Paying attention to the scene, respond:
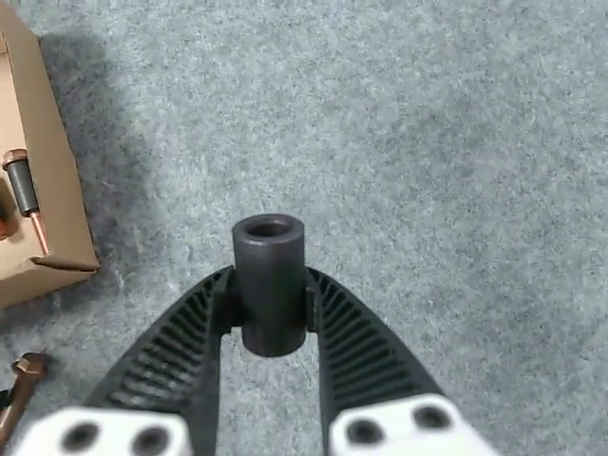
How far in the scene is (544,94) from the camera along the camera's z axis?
0.282m

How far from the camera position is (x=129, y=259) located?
27.8cm

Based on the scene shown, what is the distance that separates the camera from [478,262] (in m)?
0.267

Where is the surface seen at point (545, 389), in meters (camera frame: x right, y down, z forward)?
(0.145, 0.097, 0.252)

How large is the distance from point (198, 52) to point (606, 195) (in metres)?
0.282

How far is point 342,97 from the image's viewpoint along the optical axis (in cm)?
28.9

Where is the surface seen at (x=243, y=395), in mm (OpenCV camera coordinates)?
(-33, 104, 260)

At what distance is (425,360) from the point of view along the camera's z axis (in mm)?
259

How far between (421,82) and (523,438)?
22.6cm

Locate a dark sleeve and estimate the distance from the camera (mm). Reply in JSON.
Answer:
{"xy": [268, 267], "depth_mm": 119}

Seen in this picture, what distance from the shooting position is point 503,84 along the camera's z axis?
0.934 feet

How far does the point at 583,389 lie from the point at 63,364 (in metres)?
0.312

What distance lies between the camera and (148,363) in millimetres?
93

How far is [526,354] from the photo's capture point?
256 millimetres

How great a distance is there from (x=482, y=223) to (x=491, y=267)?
0.090ft
